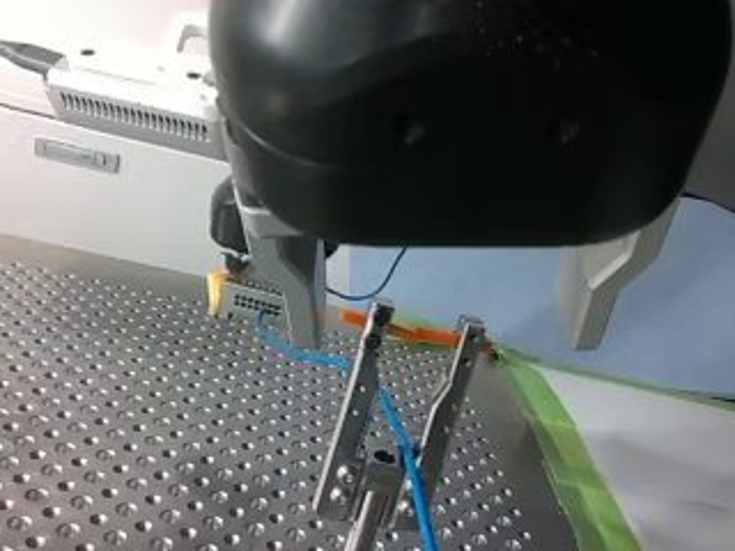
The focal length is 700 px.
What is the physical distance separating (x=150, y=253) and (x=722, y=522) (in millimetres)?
871

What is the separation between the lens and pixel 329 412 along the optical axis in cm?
46.6

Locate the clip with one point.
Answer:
(357, 402)

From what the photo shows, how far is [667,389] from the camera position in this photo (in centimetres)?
71.5

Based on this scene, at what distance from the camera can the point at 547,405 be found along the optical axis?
573 mm

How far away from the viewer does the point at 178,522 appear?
329 mm

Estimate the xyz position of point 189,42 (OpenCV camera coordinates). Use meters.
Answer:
(-0.072, -0.095, 0.291)

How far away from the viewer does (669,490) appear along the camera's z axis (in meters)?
0.495

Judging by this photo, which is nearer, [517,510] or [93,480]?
[93,480]

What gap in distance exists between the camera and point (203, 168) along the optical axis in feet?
3.483

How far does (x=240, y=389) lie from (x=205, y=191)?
658 millimetres

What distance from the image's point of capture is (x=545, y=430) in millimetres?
525

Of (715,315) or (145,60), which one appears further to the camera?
(715,315)

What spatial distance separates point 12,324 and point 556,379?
1.492 feet

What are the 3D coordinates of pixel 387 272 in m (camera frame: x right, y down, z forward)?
(0.021, -0.004, 0.759)

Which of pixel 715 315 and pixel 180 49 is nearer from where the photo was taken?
pixel 180 49

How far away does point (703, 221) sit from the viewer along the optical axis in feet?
3.503

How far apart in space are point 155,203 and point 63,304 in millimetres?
570
